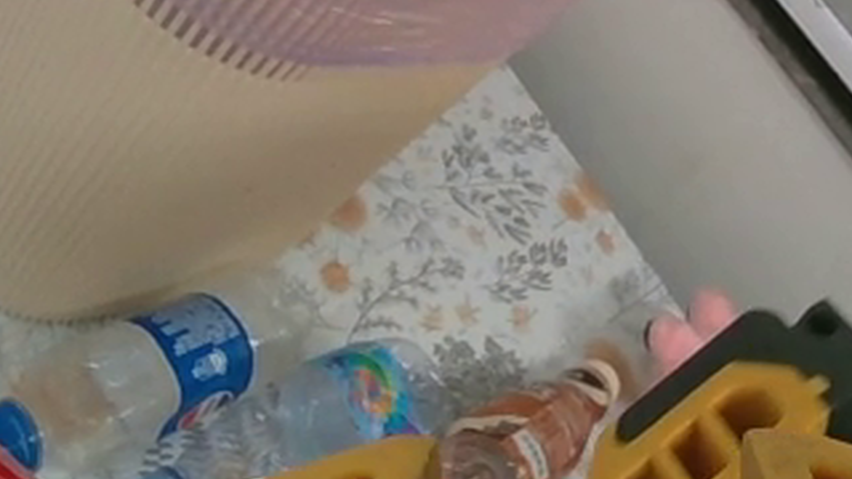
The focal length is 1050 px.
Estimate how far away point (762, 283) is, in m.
0.936
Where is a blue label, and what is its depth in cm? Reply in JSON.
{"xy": [201, 333], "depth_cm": 45.9}
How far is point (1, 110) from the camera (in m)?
0.408
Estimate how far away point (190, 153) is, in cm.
40.1
